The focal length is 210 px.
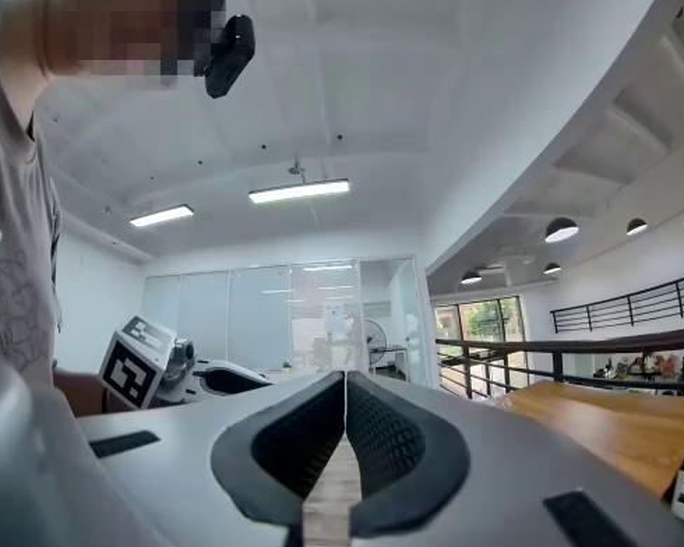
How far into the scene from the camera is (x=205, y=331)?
3.041m

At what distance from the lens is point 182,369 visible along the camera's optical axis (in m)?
0.204

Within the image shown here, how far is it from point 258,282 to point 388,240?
2.168 m

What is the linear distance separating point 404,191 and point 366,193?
0.646 meters

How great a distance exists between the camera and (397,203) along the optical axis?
351.6cm

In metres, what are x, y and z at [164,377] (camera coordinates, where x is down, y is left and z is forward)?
(0.114, 0.196, 0.180)

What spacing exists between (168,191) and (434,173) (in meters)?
4.301

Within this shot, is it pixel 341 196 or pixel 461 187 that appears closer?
pixel 461 187

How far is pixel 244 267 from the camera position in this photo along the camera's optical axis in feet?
10.833

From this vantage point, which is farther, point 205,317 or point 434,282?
point 434,282

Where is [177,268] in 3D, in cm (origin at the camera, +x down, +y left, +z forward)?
(-8.7, 304.7, 338.0)

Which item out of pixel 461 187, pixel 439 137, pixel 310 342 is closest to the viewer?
pixel 461 187

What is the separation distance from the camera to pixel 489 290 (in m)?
5.553

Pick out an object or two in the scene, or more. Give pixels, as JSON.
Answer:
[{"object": "table", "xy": [613, 430]}]

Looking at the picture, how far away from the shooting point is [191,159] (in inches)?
99.36

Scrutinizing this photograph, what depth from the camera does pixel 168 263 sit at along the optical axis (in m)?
3.435

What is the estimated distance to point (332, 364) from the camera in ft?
9.308

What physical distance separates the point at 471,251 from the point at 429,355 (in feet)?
10.910
